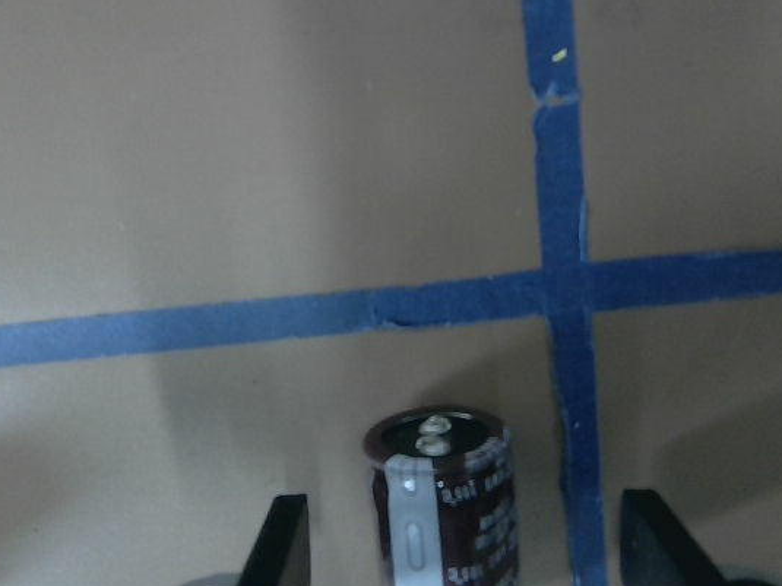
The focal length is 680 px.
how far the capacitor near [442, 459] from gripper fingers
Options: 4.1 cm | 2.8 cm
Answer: 4.1 cm
